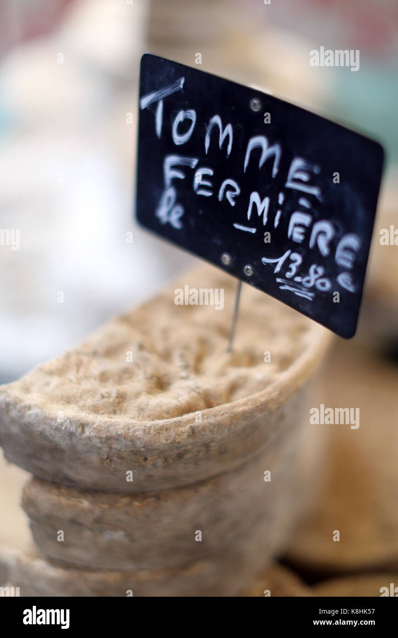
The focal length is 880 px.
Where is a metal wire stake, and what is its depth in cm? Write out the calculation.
Position in the image: (234, 316)
Opposite edges: (229, 351), (240, 280)
Apparent span = √((240 − 229)² + (351 − 280)²) = 72 px
Real span ≈ 3.4 cm
Distance from the camera = focal length × real span ÷ apparent span = 880 × 3.4 ÷ 72 = 41.6 cm
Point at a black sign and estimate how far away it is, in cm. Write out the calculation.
Position in the image: (257, 187)
Opposite edges: (140, 88), (363, 277)
Apparent span = √((363 − 140)² + (277 − 88)²) = 292 px
Real span ≈ 12.3 cm
Distance from the camera = focal length × real span ÷ apparent span = 880 × 12.3 ÷ 292 = 37.1 cm
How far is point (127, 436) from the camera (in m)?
0.359
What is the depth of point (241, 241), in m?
0.384
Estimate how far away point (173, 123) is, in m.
0.387
